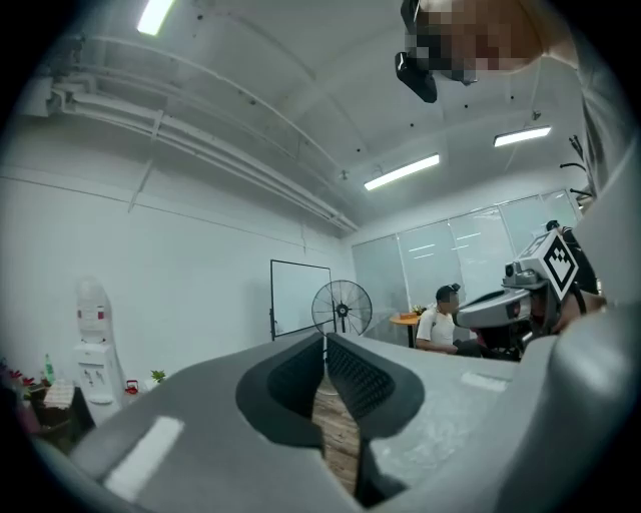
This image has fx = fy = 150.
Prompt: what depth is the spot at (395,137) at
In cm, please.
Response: 199.0

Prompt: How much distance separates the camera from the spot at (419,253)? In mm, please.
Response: 2508

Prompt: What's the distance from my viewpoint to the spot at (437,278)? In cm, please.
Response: 225.7

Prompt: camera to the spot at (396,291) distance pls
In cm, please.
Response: 268.8

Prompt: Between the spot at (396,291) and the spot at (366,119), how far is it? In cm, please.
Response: 297.9

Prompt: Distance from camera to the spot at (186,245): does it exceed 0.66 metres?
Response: yes

